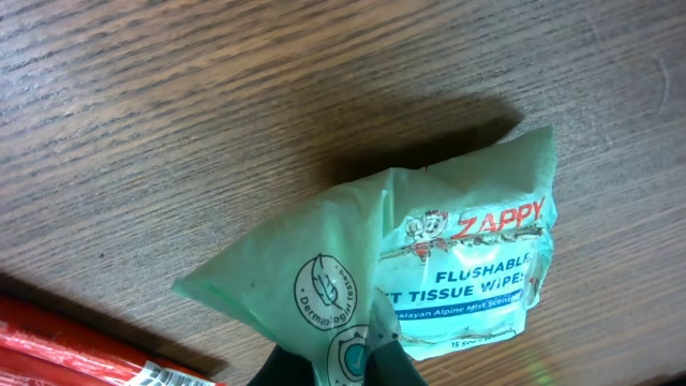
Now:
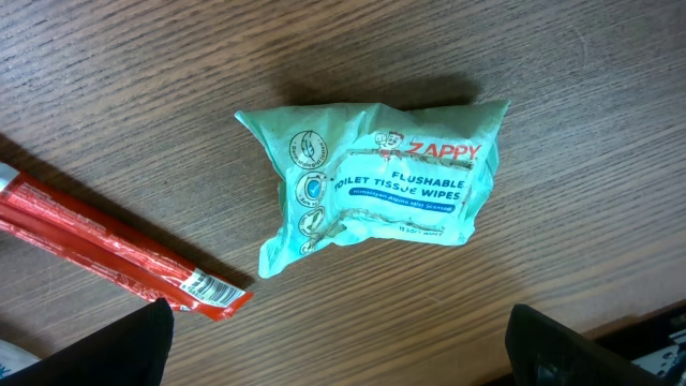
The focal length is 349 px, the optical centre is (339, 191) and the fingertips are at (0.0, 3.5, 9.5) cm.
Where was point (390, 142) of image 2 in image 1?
[429, 229]
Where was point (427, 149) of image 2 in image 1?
[482, 224]
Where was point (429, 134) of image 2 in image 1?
[481, 201]
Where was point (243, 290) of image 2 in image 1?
[213, 381]
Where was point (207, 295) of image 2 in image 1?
out of view
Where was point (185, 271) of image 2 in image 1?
[132, 368]
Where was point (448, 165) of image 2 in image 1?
[512, 239]
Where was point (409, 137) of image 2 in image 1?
[456, 214]
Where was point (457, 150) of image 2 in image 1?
[519, 213]
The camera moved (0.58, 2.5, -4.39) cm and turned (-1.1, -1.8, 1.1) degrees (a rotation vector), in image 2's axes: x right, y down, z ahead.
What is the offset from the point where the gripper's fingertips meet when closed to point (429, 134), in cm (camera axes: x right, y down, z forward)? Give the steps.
Same point in image 1: (481, 201)
Lens distortion: small
Without the rotation = (481, 201) rotated by (1.1, 1.8, -1.1) degrees = (494, 192)
Parallax in x = 494 − 429 = 65 px
Pixels from centre = 494 − 339 = 155 px
Depth = (focal length × move right − pixels from centre × move ahead) ÷ parallax = (349 × 0.58 − 155 × (-4.39)) ÷ 65 = (202.42 − (-680.45)) ÷ 65 = 882.87 ÷ 65 = 13.6 cm
Right of the camera = (x − centre x) × depth ÷ focal length = (429 − 339) × 13.6 ÷ 349 = 3.5 cm
Down from the camera = (y − centre y) × depth ÷ focal length = (134 − 191) × 13.6 ÷ 349 = -2.2 cm
From the fingertips = (right, down, depth) − fingertips = (3.5, -2.2, 13.6) − (0.0, 3.5, 9.5) = (3.5, -5.7, 4.1) cm
Between the fingers? no
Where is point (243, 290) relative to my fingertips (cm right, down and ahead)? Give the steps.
Same point in image 1: (213, 381)
Lens distortion: small
Without the rotation = (213, 381) rotated by (1.1, 1.8, -1.1) degrees = (230, 373)
Parallax in y = 373 − 290 = 83 px
Pixels from centre = 373 − 191 = 182 px
Depth = (focal length × move down − pixels from centre × move ahead) ÷ parallax = (349 × 2.5 − 182 × (-4.39)) ÷ 83 = (872.5 − (-798.98)) ÷ 83 = 1671.48 ÷ 83 = 20.1 cm
Right of the camera = (x − centre x) × depth ÷ focal length = (243 − 339) × 20.1 ÷ 349 = -5.5 cm
Down from the camera = (y − centre y) × depth ÷ focal length = (290 − 191) × 20.1 ÷ 349 = 5.7 cm
From the fingertips = (right, down, depth) − fingertips = (-5.5, 5.7, 20.1) − (0.0, 3.5, 9.5) = (-5.5, 2.2, 10.6) cm
Between the fingers? no
